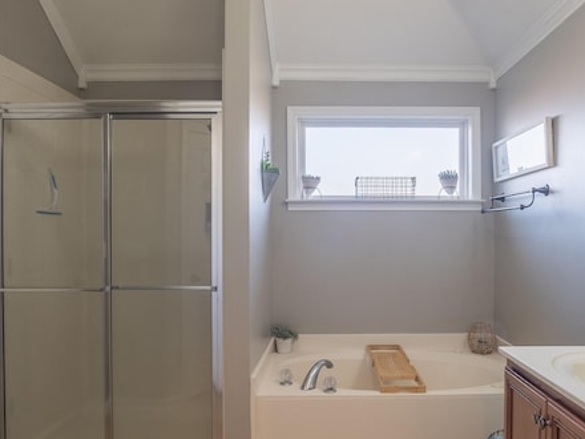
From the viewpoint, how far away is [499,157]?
2.34 meters

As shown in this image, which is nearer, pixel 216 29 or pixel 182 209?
pixel 182 209

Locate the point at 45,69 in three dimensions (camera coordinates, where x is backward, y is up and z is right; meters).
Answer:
(-2.53, 0.92, -1.49)

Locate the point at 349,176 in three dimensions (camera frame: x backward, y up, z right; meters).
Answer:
(-2.76, 0.32, 0.43)

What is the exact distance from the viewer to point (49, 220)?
2251mm

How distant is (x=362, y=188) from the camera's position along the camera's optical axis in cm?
271

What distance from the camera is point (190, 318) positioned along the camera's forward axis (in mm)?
2139

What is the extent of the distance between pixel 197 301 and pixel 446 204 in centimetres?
175

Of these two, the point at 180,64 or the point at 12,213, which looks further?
the point at 180,64

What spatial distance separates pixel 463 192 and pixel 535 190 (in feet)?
2.44

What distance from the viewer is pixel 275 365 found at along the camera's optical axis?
235 cm

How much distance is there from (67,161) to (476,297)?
270 centimetres

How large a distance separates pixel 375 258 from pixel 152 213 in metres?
1.46

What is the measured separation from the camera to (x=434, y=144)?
269cm

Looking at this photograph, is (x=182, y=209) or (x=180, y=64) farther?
(x=180, y=64)

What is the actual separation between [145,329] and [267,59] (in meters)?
1.80

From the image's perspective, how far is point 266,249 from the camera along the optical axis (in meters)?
2.46

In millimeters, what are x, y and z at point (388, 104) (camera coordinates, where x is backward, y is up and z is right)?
(-2634, 828, 704)

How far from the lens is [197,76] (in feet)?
9.17

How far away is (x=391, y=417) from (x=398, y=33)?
2291 millimetres

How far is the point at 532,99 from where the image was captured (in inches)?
78.6
